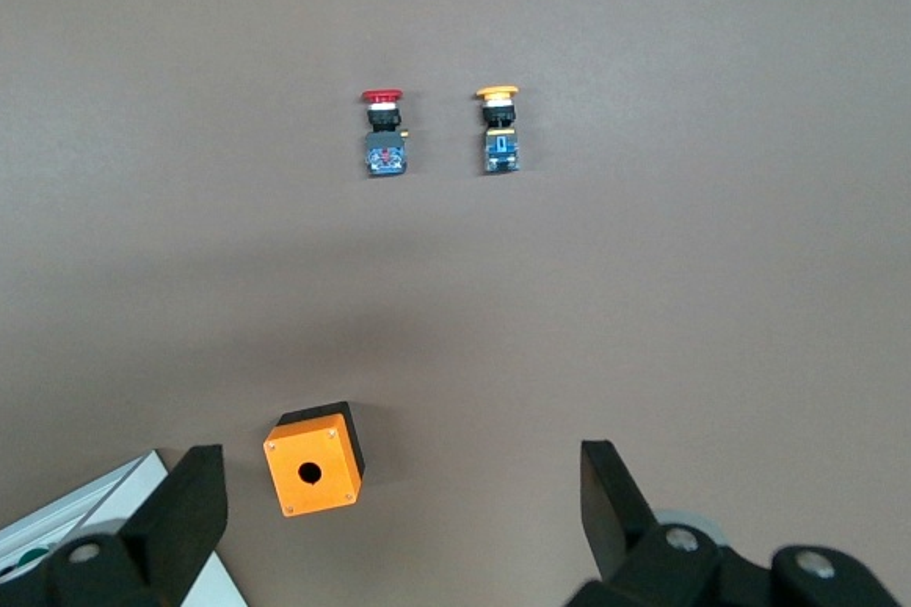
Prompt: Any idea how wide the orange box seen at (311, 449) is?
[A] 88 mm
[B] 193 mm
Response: A

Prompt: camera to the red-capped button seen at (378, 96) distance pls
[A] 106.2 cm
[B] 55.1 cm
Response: B

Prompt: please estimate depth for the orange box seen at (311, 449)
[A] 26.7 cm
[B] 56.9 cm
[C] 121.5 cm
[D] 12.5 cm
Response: B

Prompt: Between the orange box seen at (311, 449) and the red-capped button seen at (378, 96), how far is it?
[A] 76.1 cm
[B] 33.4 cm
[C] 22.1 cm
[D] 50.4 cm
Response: B

